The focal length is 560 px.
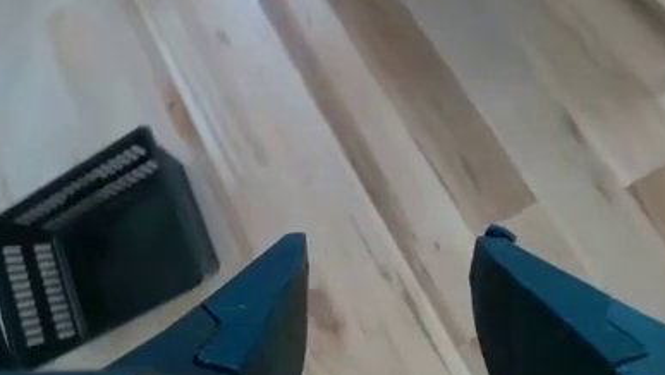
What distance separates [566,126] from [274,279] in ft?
0.972

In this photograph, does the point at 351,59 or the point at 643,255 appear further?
the point at 351,59

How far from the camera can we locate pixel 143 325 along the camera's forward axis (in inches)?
16.27

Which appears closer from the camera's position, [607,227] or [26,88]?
[607,227]

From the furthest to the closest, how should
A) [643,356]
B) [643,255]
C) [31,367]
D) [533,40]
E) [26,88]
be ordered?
[26,88] → [31,367] → [533,40] → [643,255] → [643,356]

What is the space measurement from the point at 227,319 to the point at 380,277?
296 mm

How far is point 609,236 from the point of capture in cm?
31.8

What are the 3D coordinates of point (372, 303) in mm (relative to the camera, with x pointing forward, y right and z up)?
(360, 25, -74)

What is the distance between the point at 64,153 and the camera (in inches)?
18.14

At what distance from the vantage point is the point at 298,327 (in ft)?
0.292

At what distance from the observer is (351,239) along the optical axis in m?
0.369

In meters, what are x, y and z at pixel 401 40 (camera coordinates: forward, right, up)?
(0.375, 0.047, 0.100)

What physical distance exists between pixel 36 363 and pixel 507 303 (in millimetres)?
390

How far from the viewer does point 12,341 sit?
0.384m

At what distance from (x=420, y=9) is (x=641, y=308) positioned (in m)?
0.229

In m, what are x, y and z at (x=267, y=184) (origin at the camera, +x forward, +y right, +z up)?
(0.395, -0.046, 0.002)

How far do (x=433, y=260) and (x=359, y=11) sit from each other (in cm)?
18.0

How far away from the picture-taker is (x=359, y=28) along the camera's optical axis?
386 mm

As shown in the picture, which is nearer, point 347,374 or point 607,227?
point 607,227

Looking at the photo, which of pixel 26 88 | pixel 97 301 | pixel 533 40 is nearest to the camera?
pixel 533 40

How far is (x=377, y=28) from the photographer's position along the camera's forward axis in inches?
15.03

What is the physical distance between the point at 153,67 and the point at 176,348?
41.5cm

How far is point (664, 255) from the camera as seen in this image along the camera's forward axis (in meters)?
0.308
